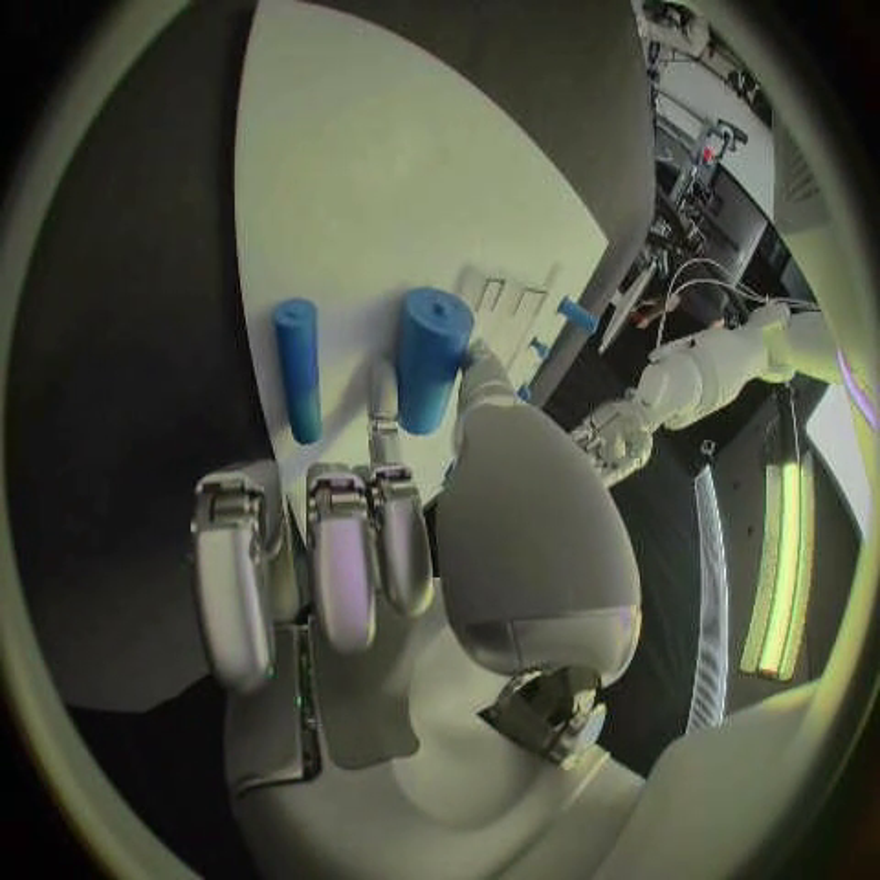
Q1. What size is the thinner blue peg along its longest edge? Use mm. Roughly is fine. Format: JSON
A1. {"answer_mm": 47}

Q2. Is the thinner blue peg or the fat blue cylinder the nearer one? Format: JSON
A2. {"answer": "thinner blue peg"}

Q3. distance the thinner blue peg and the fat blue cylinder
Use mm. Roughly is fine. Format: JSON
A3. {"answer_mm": 56}

